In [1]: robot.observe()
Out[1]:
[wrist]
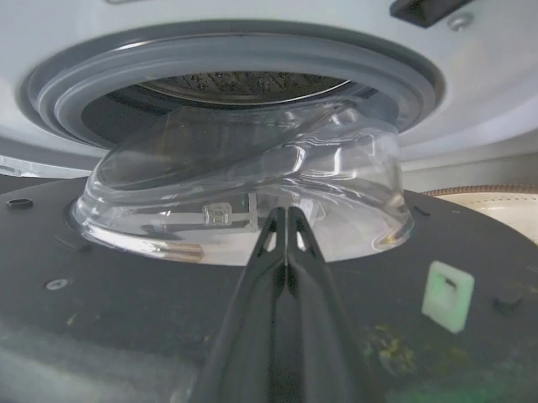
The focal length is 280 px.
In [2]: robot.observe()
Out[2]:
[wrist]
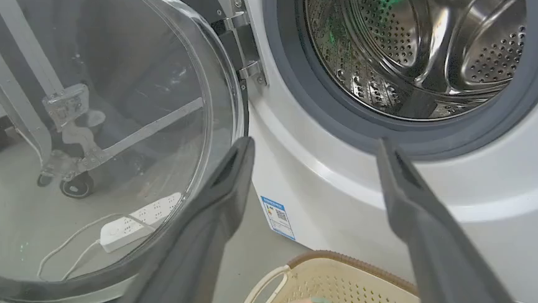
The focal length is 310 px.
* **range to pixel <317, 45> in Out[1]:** 0.118 meters.
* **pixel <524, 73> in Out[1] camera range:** 0.139 meters.
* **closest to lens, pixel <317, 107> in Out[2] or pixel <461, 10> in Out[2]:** Pixel <317, 107> in Out[2].
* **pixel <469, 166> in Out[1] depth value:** 0.447 meters.
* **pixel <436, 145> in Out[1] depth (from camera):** 0.309 meters.
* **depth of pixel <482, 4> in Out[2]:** 0.497 meters.
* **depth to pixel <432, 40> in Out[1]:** 0.115 meters.
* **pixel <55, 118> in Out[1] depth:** 0.175 meters.
